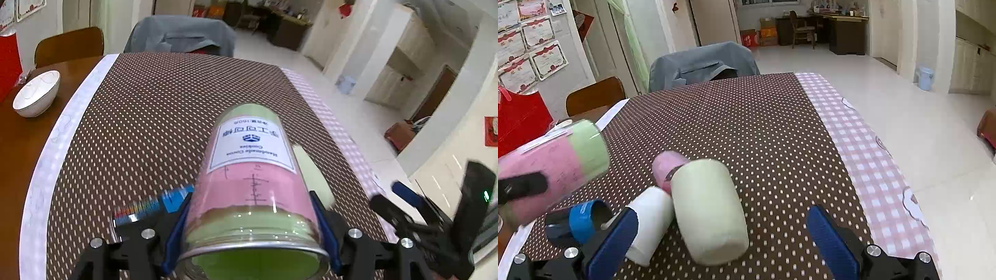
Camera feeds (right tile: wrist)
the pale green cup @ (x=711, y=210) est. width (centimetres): 7
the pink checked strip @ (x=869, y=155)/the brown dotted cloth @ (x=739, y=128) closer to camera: pink checked strip
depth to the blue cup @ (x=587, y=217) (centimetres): 22
